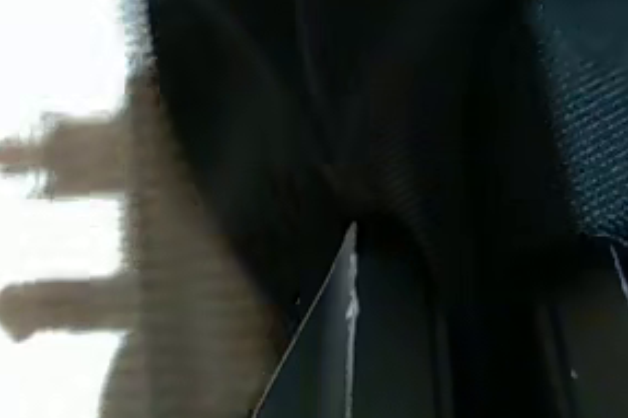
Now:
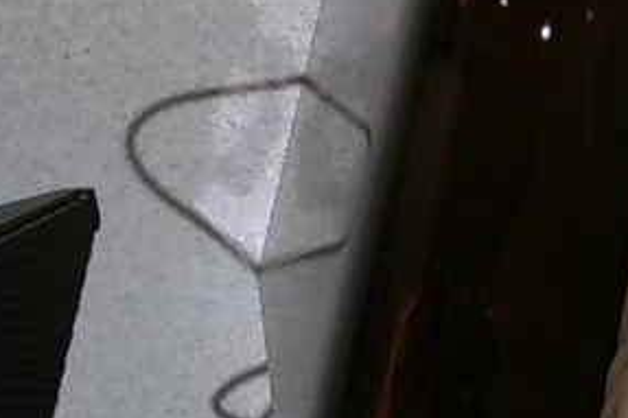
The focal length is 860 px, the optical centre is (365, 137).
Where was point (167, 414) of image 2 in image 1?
out of view
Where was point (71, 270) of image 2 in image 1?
on the gripper
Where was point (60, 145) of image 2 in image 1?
out of view
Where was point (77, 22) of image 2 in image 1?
out of view
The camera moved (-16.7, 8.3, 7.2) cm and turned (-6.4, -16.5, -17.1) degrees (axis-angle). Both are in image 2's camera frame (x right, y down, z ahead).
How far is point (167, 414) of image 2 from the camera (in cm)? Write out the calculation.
In image 1: out of view, so can't triangulate
Estimated depth ≈ 49.4 cm
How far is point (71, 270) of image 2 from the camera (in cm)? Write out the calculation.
In image 1: it moves with the camera, so can't triangulate
Estimated depth ≈ 10.4 cm
